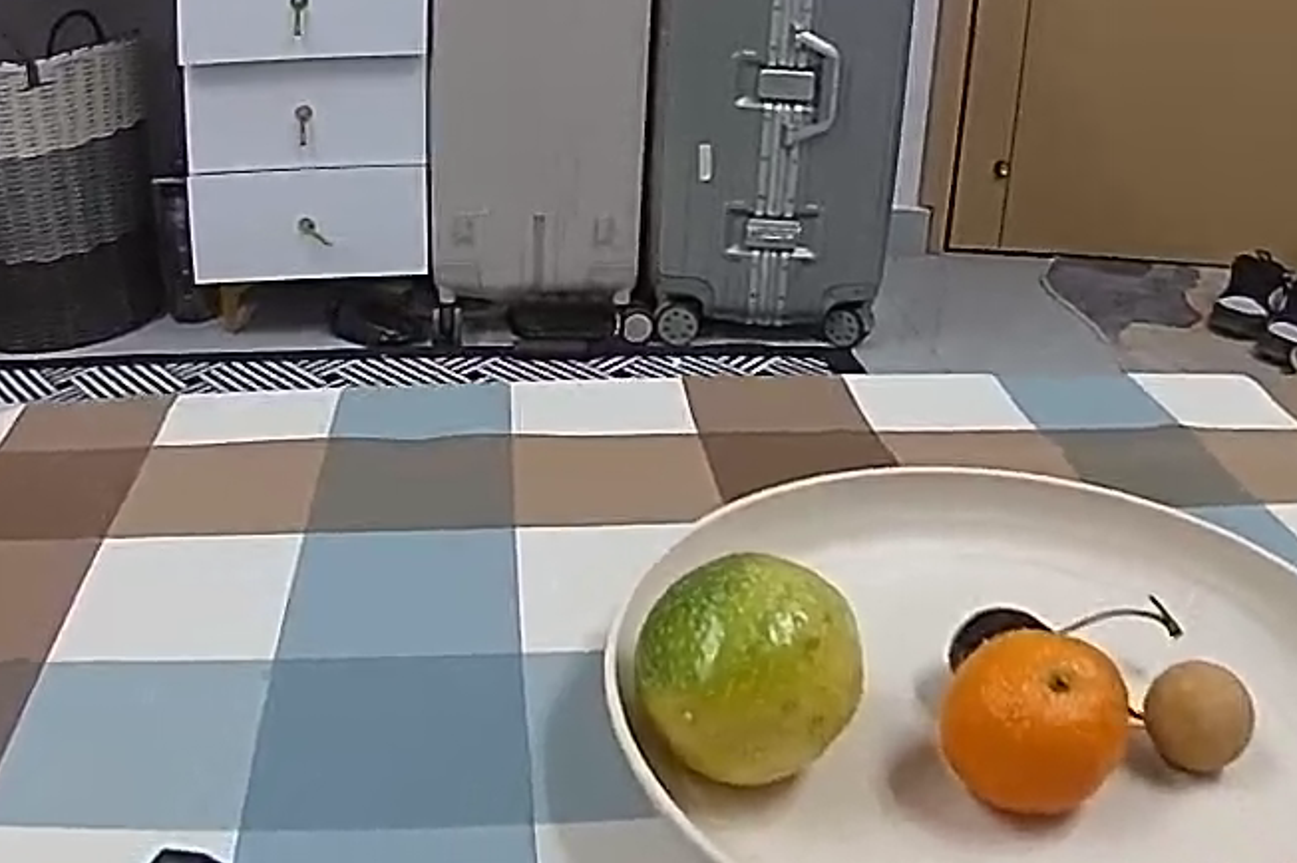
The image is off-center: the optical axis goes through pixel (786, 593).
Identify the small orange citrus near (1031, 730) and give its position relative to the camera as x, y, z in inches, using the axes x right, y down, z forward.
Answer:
(2.2, 1.8, 9.7)
